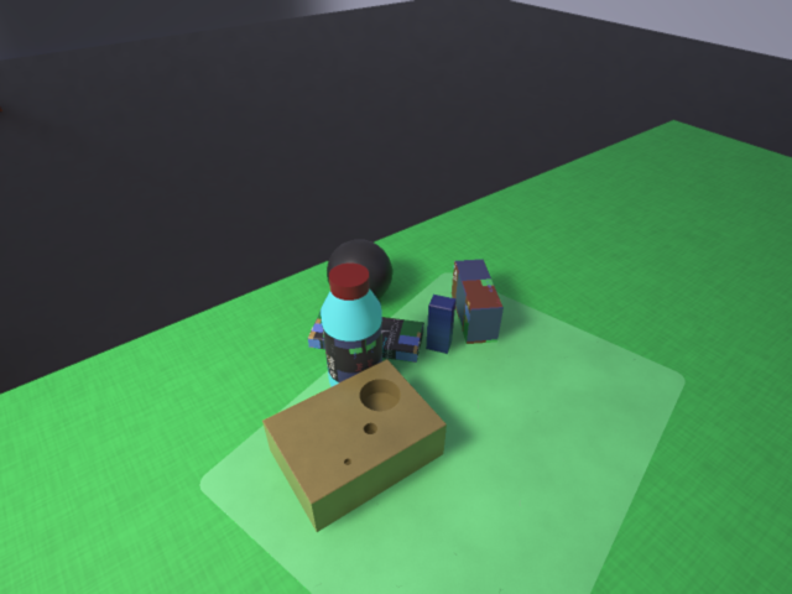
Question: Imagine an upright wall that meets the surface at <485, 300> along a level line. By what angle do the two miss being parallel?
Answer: 90 degrees

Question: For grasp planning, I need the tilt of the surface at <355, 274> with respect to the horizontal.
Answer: 0 degrees

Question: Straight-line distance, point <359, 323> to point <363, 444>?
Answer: 88 mm

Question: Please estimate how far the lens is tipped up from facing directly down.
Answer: 51 degrees

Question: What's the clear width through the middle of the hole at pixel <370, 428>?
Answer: 10 mm

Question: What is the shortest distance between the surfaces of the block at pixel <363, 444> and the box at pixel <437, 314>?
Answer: 60 mm

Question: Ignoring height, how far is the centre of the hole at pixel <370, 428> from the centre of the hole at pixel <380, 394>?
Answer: 32 mm

